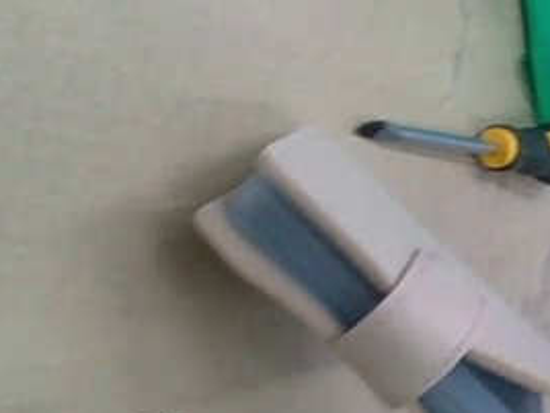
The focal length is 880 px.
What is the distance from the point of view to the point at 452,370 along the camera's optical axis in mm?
194

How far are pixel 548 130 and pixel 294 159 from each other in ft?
0.77

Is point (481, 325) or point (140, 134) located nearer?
point (481, 325)

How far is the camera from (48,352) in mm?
196

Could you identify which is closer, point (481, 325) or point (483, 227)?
point (481, 325)

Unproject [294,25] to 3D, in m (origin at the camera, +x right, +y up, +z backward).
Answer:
(0.007, 0.053, -0.271)

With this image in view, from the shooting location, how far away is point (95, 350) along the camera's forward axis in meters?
0.21

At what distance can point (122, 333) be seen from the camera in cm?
21.3

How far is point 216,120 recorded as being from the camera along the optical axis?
24.2 centimetres

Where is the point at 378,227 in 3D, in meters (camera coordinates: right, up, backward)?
(0.024, -0.005, -0.201)

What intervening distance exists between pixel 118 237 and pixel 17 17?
5.0cm

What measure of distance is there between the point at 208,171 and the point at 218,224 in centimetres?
3.1

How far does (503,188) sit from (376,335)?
0.23 meters

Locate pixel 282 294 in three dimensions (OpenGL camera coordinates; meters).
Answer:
(0.002, -0.020, -0.207)

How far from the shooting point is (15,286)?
0.625ft

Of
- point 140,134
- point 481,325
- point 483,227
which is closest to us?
point 481,325

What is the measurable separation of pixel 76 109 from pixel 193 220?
0.04 m

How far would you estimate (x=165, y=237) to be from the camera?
0.23m

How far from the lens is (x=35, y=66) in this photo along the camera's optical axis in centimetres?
19.7

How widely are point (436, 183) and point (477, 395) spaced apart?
161 millimetres

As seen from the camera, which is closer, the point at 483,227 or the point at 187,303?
the point at 187,303

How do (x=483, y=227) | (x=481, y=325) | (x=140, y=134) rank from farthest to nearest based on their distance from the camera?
(x=483, y=227) > (x=140, y=134) > (x=481, y=325)

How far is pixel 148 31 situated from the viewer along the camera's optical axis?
0.22 m
